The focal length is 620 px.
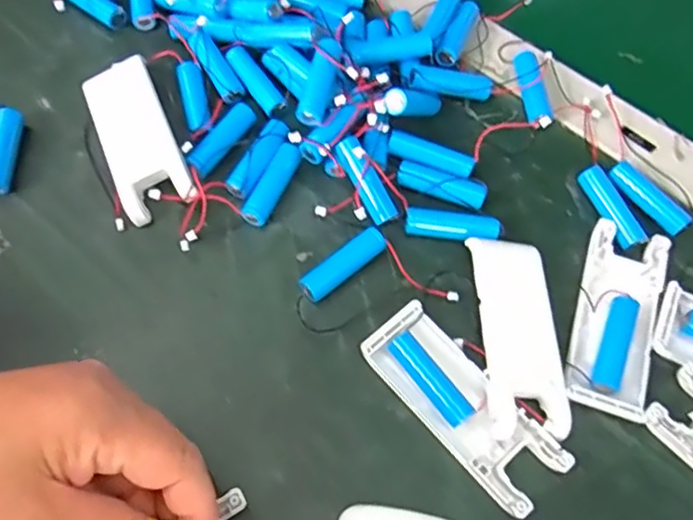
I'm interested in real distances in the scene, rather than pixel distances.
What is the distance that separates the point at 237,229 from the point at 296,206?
35mm

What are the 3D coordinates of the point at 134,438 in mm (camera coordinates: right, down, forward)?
(-75, 63, 219)

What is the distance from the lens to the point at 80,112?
36.4cm

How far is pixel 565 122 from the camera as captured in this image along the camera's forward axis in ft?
1.251

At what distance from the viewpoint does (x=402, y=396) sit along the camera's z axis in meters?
0.304

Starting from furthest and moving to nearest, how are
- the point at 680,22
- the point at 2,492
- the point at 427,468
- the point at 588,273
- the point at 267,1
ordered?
1. the point at 680,22
2. the point at 267,1
3. the point at 588,273
4. the point at 427,468
5. the point at 2,492

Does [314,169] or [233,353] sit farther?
[314,169]

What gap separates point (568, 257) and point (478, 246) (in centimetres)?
5.6

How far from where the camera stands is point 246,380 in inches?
12.22

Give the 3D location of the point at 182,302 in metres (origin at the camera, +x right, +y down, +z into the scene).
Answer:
(-0.086, 0.022, 0.326)

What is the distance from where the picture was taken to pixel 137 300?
12.80 inches

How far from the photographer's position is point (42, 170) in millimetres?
352

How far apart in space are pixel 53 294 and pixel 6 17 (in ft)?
0.643

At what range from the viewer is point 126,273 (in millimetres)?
331

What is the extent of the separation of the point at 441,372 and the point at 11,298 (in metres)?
0.223

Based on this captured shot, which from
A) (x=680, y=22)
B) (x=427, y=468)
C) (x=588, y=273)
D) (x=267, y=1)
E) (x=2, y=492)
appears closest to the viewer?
(x=2, y=492)

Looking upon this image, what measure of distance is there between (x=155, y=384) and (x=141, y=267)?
6.4cm

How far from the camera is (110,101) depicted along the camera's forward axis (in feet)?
1.174

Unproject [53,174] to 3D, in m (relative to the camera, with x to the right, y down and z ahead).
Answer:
(-0.166, -0.048, 0.351)

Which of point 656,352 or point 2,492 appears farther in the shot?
point 656,352

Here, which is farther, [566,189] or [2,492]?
[566,189]

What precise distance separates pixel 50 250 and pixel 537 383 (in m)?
0.261

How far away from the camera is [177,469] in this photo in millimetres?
227
